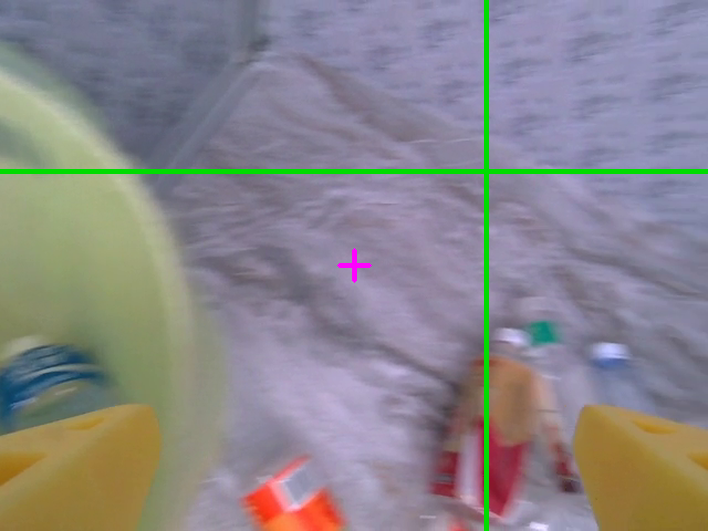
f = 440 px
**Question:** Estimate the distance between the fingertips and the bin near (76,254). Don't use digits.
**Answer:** twenty-one centimetres

